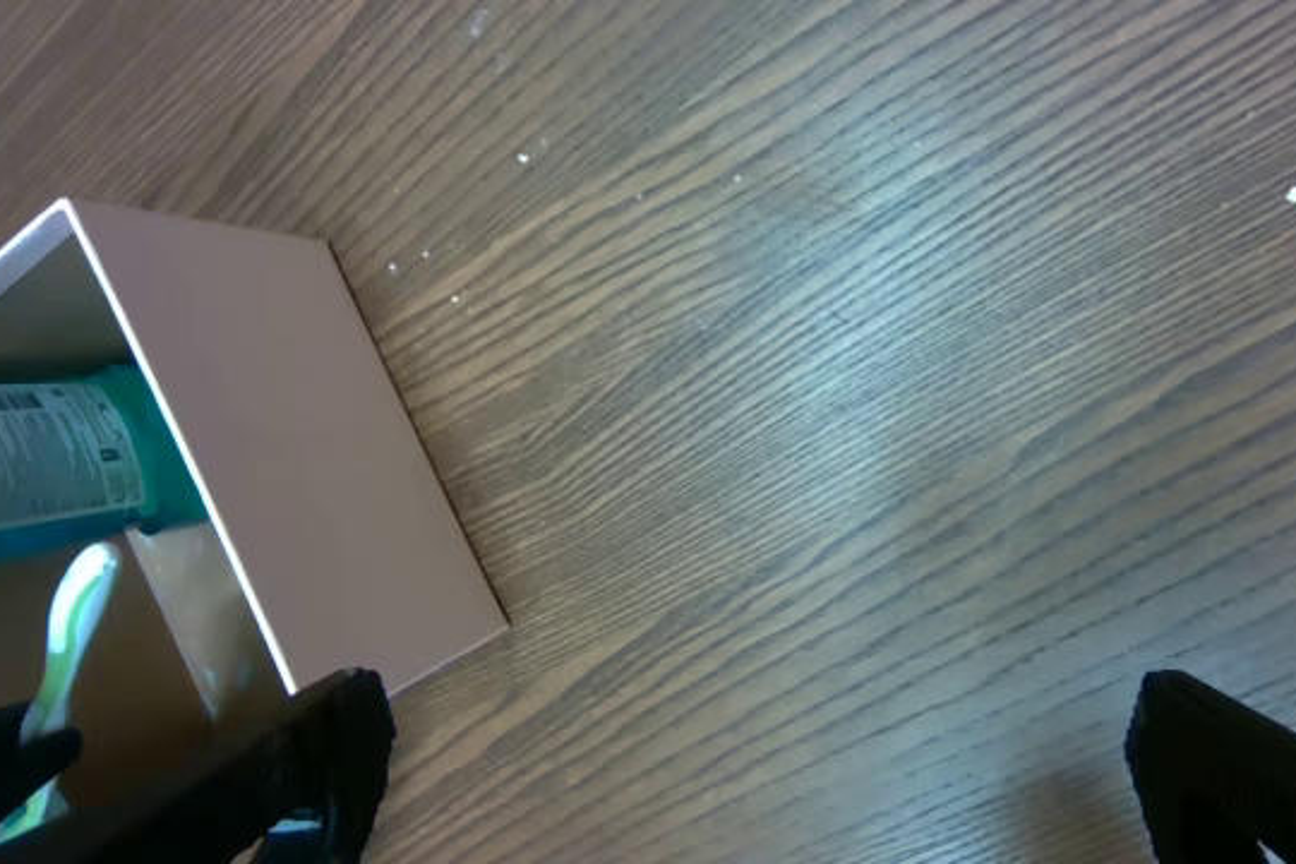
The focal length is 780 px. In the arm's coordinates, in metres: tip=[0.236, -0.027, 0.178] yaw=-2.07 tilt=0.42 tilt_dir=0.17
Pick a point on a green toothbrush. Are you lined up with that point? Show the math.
Green toothbrush: pixel (80, 596)
Spot straight below the gripper: (892, 474)
Offset right in the image ≈ -0.239 m
Offset up in the image ≈ -0.034 m
Image right, in the arm's axes = (cos(yaw), sin(yaw)) = (cos(-2.07), sin(-2.07)) = (-0.479, -0.878)
Image up, in the arm's axes = (-sin(yaw), cos(yaw)) = (0.878, -0.479)
Move = offset right × image right + offset up × image up = -0.239 × (-0.479, -0.878) + (-0.034) × (0.878, -0.479) = (0.085, 0.226) m
Goal = tip + move = (0.236, -0.027) + (0.085, 0.226) = (0.321, 0.199) m
Distance to move = √(0.085² + 0.226²) = 0.241 m
Lined up (within 0.02 m)? 0.241 ≥ 0.02, so no
